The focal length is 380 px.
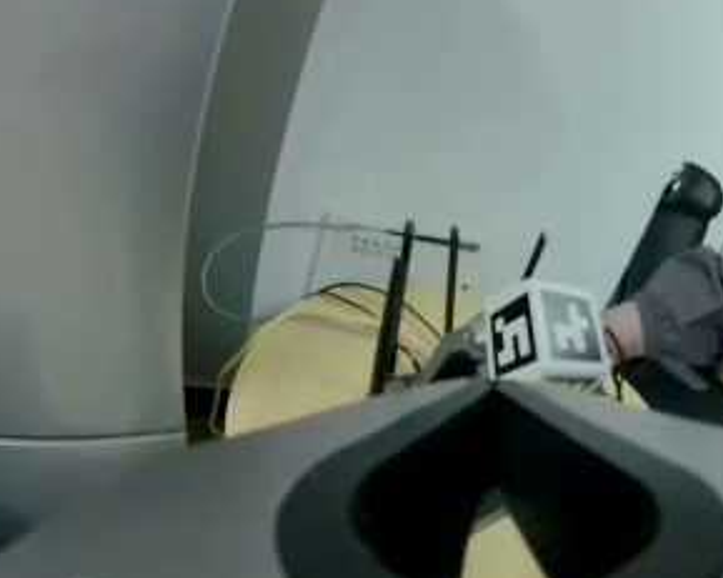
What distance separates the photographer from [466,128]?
0.587m

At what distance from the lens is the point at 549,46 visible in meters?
0.511

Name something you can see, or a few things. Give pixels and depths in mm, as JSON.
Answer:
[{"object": "round table", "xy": [288, 376], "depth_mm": 460}]

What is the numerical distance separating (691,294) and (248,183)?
739 millimetres

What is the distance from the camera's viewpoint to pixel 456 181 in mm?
640

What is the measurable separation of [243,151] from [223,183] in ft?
0.249

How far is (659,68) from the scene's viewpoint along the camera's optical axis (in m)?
0.540

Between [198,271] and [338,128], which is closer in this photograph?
[338,128]

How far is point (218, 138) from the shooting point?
27.27 inches

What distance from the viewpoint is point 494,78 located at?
0.541m

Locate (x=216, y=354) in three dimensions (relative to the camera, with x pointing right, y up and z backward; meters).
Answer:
(-0.371, -0.169, -1.013)

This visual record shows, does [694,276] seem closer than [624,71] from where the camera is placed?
Yes

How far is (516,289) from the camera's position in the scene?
10.14 inches

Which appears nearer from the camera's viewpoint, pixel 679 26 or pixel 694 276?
pixel 694 276

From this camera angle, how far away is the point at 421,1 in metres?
0.466

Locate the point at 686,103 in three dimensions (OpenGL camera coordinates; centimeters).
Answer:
(74.6, 42.2, -59.0)

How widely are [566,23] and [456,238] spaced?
49.3 centimetres

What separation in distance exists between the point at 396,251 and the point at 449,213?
120 millimetres
